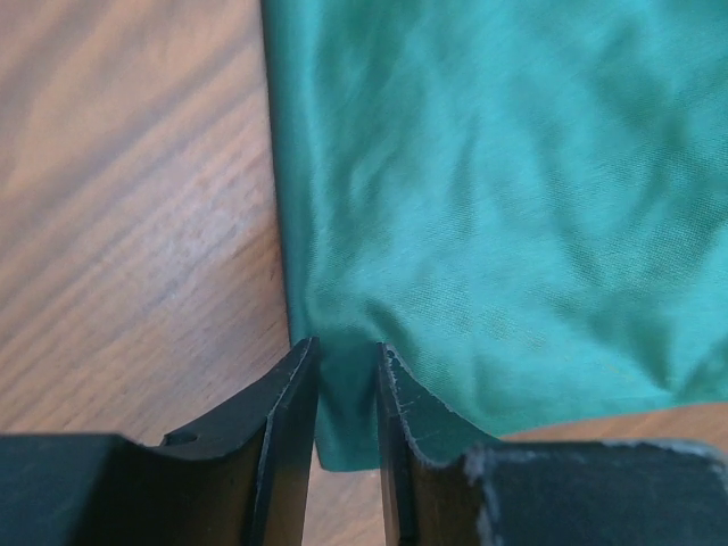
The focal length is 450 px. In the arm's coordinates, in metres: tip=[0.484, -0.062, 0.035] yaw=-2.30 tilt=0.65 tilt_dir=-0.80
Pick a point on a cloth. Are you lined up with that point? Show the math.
Cloth: at (502, 173)
Spot straight below the gripper: (346, 338)
Error right in the image ~ 0.055 m
Error up in the image ~ 0.059 m
Image right, in the arm's axes = (cos(yaw), sin(yaw)) = (cos(-2.30), sin(-2.30)) = (-0.666, -0.746)
Image up, in the arm's axes = (-sin(yaw), cos(yaw)) = (0.746, -0.666)
Move = error right * image right + error up * image up = 0.055 * (-0.666, -0.746) + 0.059 * (0.746, -0.666) = (0.007, -0.080) m
Target = tip + move = (0.484, -0.062) + (0.007, -0.080) = (0.491, -0.142) m
Length of the move = sqrt(0.007**2 + (-0.080)**2) = 0.080 m
Lined up (within 0.02 m)? 0.080 >= 0.02, so no
